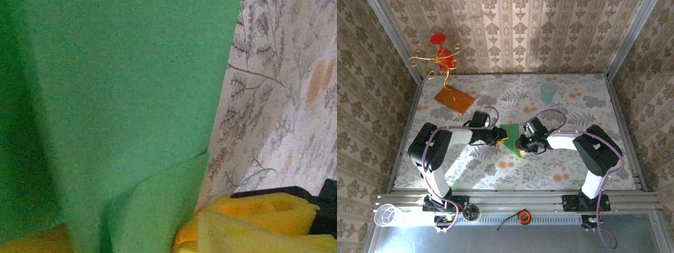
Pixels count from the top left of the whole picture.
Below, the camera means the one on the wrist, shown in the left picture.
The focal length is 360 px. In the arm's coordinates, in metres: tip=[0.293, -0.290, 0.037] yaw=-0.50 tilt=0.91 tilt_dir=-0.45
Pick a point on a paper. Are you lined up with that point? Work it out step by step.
Paper: pixel (120, 17)
Spot straight below the gripper: (98, 202)
Offset right in the image ≈ 0.012 m
Offset up in the image ≈ 0.052 m
Image right, in the arm's axes = (cos(yaw), sin(yaw)) = (cos(-0.50), sin(-0.50)) = (0.878, -0.479)
Image up, in the arm's axes = (-sin(yaw), cos(yaw)) = (0.479, 0.878)
Move = offset right · image right + offset up · image up = 0.012 · (0.878, -0.479) + 0.052 · (0.479, 0.878) = (0.035, 0.040) m
Target = tip + move = (0.293, -0.290) + (0.035, 0.040) = (0.328, -0.250) m
Length of the move = √(0.035² + 0.040²) = 0.053 m
Lined up (within 0.02 m)? 0.053 ≥ 0.02, so no
